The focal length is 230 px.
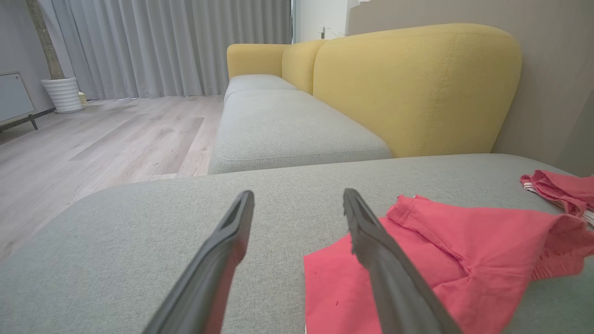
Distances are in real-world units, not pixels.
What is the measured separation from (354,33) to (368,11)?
7.64 inches

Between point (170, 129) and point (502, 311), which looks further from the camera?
point (170, 129)

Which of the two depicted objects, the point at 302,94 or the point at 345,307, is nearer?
the point at 345,307

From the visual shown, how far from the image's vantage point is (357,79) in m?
0.987

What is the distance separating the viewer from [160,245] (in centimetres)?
27.6

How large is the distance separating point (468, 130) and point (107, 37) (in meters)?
4.176

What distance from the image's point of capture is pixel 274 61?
264.1 cm

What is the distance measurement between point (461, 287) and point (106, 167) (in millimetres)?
1691

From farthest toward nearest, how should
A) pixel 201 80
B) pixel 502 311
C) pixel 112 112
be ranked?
pixel 201 80 → pixel 112 112 → pixel 502 311

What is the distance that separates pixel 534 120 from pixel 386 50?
0.499 metres

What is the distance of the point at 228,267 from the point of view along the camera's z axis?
0.073 meters

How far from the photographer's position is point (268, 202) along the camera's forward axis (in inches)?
13.85

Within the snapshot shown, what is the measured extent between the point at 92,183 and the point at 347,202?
1.510m

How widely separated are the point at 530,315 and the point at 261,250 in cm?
27.9

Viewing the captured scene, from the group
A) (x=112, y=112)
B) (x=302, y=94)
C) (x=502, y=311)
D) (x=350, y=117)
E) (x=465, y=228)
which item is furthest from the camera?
(x=112, y=112)

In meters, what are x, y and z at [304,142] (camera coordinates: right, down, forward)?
(0.022, -0.103, 0.675)

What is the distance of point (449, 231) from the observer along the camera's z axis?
0.760ft

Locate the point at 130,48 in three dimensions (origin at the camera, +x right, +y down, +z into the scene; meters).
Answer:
(-2.287, -1.775, 2.997)

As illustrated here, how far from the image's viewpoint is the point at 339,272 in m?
0.201

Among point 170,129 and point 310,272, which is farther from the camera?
point 170,129

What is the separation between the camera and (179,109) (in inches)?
102.47

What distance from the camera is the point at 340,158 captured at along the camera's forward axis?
66.4 cm

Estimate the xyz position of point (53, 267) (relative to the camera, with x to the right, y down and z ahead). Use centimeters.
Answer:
(-28.9, 10.8, 25.1)
